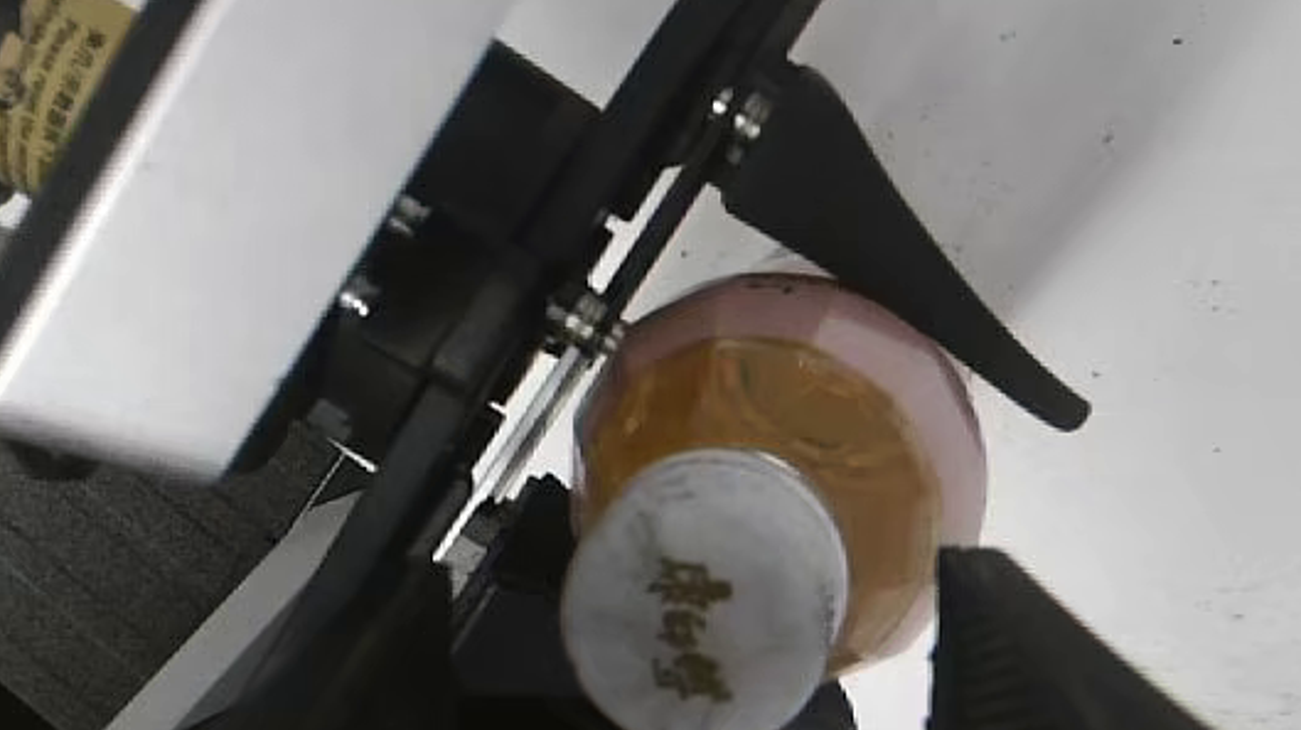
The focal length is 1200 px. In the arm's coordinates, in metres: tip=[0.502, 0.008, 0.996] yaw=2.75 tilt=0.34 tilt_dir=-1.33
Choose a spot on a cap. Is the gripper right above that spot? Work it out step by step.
Cap: at (702, 603)
Going straight down, the gripper lands at: (709, 616)
Offset right in the picture ≈ -0.001 m
Offset up in the picture ≈ 0.002 m
Picture right, in the arm's axes = (cos(yaw), sin(yaw)) = (cos(2.75), sin(2.75)) = (-0.924, 0.382)
Picture up, in the arm's axes = (-sin(yaw), cos(yaw)) = (-0.382, -0.924)
Move = offset right * picture right + offset up * picture up = -0.001 * (-0.924, 0.382) + 0.002 * (-0.382, -0.924) = (0.000, -0.002) m
Target = tip + move = (0.502, 0.008) + (0.000, -0.002) = (0.502, 0.006) m
Distance to move = sqrt(0.000^2 + (-0.002)^2) = 0.002 m
Lined up (within 0.02 m)? 0.002 < 0.02, so yes
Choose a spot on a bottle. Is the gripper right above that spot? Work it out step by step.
Bottle: at (800, 426)
Going straight down, the gripper lands at: (709, 616)
Offset right in the picture ≈ 0.006 m
Offset up in the picture ≈ 0.014 m
Picture right, in the arm's axes = (cos(yaw), sin(yaw)) = (cos(2.75), sin(2.75)) = (-0.924, 0.382)
Picture up, in the arm's axes = (-sin(yaw), cos(yaw)) = (-0.382, -0.924)
Move = offset right * picture right + offset up * picture up = 0.006 * (-0.924, 0.382) + 0.014 * (-0.382, -0.924) = (-0.011, -0.011) m
Target = tip + move = (0.502, 0.008) + (-0.011, -0.011) = (0.491, -0.003) m
Distance to move = sqrt((-0.011)^2 + (-0.011)^2) = 0.016 m
Lined up (within 0.02 m)? 0.016 < 0.02, so yes
